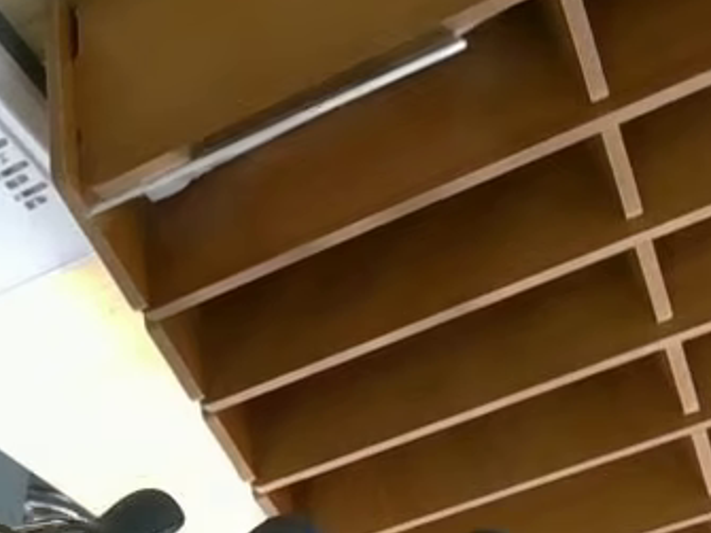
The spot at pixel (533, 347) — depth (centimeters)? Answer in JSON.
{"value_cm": 20.3}
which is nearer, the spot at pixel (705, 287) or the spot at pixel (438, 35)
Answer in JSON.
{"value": "spot at pixel (438, 35)"}
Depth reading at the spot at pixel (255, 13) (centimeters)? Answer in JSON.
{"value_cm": 18.4}
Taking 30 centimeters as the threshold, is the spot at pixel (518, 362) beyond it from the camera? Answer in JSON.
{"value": false}
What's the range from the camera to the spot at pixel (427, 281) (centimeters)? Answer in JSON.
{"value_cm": 19.4}
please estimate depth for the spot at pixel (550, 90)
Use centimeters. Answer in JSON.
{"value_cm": 18.1}
